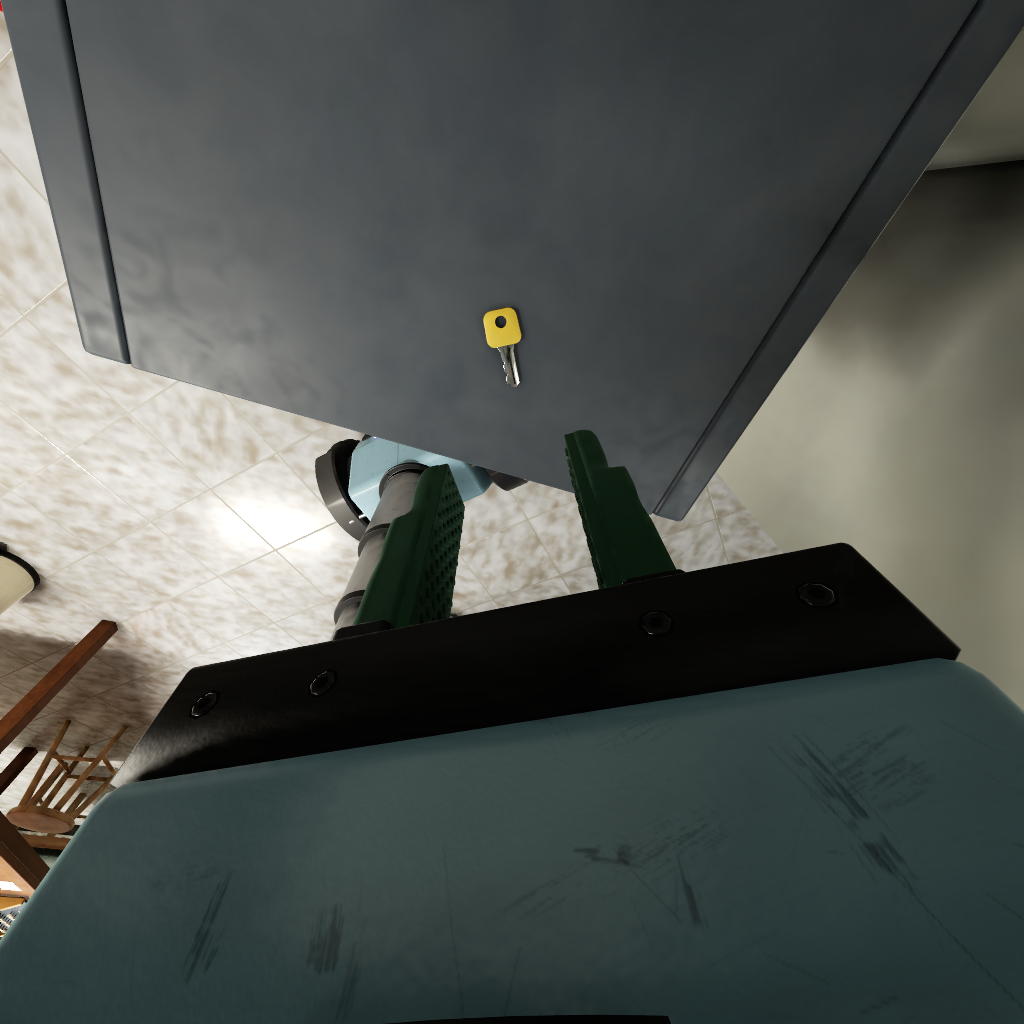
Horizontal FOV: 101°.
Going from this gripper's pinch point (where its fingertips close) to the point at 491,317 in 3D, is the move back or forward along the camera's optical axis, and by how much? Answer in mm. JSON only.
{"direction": "forward", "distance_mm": 117}

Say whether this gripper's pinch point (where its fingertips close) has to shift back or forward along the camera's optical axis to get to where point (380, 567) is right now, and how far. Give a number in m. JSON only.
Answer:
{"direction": "back", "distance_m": 0.045}

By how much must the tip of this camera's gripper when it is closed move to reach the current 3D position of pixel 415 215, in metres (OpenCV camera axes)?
(-0.055, -0.154, 0.088)

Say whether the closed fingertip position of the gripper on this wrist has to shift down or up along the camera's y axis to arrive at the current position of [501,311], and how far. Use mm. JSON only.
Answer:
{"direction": "up", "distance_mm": 113}

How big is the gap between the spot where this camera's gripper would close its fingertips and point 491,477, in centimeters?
99.9

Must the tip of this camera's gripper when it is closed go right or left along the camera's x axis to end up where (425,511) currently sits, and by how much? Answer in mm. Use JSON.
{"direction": "left", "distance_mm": 25}

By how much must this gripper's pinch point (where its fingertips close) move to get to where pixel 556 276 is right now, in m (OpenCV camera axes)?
(0.027, -0.130, 0.106)

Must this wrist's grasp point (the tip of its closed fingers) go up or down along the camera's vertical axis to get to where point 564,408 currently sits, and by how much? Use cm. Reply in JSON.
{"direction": "up", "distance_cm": 6.1}

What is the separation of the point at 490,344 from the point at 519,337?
0.064 ft

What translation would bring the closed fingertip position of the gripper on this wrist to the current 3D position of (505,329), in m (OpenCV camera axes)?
(-0.004, -0.104, 0.121)

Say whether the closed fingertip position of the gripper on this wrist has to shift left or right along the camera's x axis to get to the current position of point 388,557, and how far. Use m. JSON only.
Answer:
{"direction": "left", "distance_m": 0.032}

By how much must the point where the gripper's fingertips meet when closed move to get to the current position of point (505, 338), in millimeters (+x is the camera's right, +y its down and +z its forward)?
(-4, -99, 124)

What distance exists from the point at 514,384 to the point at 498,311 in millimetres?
48

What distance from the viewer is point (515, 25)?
199 millimetres

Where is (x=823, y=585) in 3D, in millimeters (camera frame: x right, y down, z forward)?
(41, 10, 56)

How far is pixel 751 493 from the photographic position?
74.4cm

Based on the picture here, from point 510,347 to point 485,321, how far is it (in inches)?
0.89

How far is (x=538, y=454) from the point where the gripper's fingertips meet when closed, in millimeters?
179

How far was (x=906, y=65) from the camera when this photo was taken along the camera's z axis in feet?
0.68

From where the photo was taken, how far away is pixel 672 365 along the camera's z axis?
0.29 m
